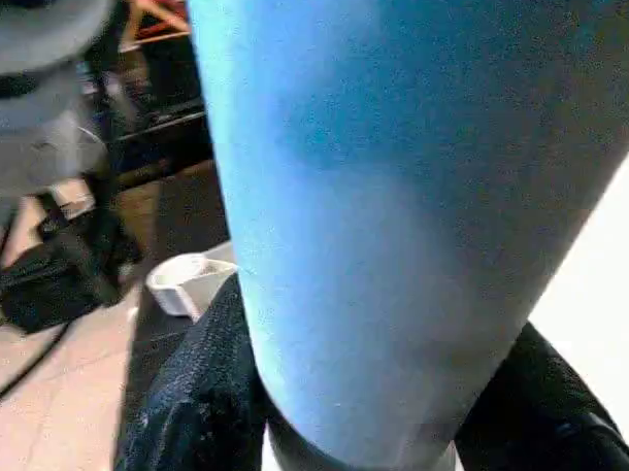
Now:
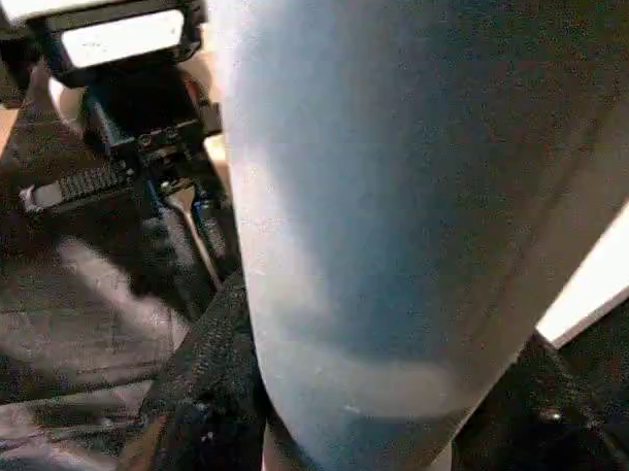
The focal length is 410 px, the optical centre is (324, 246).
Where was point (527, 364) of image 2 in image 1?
on the gripper
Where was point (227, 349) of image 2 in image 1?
on the gripper
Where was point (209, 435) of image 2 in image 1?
on the gripper
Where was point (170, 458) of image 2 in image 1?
on the gripper
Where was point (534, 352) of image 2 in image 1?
on the gripper
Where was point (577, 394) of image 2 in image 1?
on the gripper
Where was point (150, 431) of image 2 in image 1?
on the gripper
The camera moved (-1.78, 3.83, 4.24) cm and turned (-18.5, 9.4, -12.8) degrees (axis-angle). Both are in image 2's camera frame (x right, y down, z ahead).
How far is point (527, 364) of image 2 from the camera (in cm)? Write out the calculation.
Match in image 1: it moves with the camera, so can't triangulate
Estimated depth ≈ 7.7 cm
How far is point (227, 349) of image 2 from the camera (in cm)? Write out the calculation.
Match in image 1: it moves with the camera, so can't triangulate
Estimated depth ≈ 7.7 cm
